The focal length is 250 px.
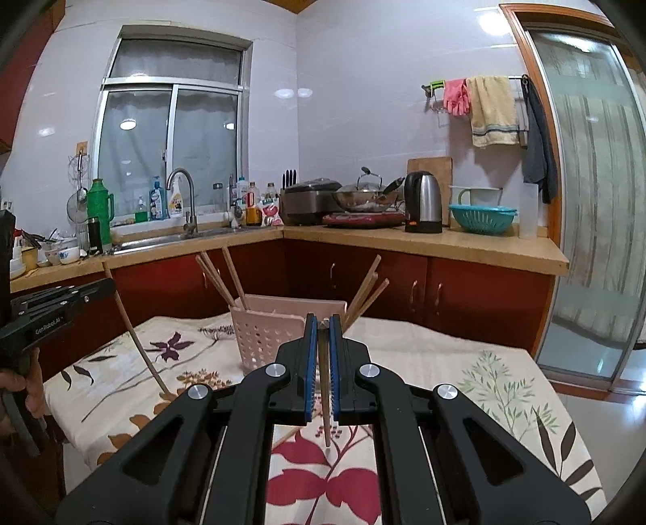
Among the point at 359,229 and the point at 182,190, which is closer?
the point at 359,229

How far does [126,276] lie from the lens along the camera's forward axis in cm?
69.3

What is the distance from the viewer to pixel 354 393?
6.9cm

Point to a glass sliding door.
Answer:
[597,202]

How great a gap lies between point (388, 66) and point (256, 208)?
121.2 cm

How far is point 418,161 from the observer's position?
116.4 cm

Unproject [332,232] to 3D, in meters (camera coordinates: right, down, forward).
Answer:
(0.032, -0.109, 0.975)

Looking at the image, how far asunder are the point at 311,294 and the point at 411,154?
2.952 feet

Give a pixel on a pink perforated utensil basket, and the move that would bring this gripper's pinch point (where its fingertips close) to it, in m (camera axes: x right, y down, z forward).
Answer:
(262, 335), offset (-0.097, 0.081, 0.239)

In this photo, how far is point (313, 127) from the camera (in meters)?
1.678

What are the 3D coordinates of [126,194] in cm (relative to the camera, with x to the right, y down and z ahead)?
(-127.7, -42.3, 119.6)

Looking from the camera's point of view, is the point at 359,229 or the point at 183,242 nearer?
the point at 183,242

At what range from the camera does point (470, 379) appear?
35.7 cm

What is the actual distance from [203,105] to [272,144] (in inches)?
25.54

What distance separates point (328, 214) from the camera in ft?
4.137

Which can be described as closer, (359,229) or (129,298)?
(129,298)

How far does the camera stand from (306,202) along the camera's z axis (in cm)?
123.9

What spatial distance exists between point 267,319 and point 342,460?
0.753 ft

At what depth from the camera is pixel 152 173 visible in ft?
4.207
